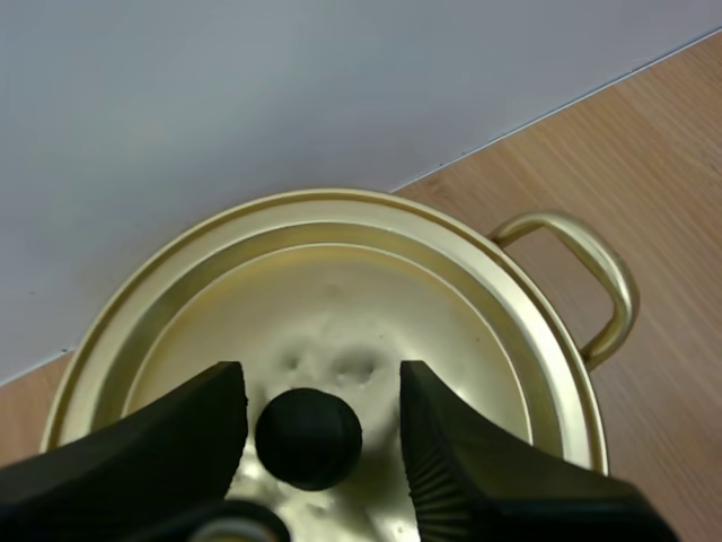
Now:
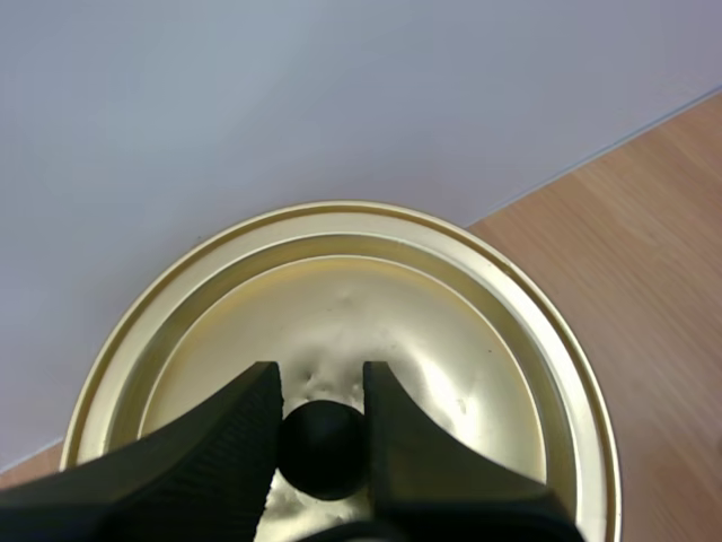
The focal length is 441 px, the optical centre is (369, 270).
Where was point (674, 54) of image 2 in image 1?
out of view
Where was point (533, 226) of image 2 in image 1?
[564, 150]
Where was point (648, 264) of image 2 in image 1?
[707, 202]
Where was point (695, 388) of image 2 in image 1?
out of view
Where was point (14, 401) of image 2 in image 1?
out of view
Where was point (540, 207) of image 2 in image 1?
[574, 127]
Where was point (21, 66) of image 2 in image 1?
out of view
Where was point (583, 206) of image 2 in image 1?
[627, 127]
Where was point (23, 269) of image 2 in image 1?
out of view
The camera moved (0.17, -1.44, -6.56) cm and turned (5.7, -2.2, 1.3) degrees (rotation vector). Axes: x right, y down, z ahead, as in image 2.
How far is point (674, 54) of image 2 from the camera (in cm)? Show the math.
Match in image 1: out of view, so can't triangulate
Depth ≈ 36.1 cm
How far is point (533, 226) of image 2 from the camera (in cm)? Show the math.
Match in image 1: (564, 150)
Lens distortion: small
Corrected for the turn = (564, 150) rotated by (-5.7, 2.2, -1.3) degrees = (578, 190)
Shift in x = 578 − 533 = 45 px
Pixels from centre = 578 − 369 = 209 px
Depth = (focal length × move right − pixels from centre × move ahead) / shift = (441 × 0.17 − 209 × (-6.56)) / 45 = (74.97 − (-1371.04)) / 45 = 1446.01 / 45 = 32.1 cm
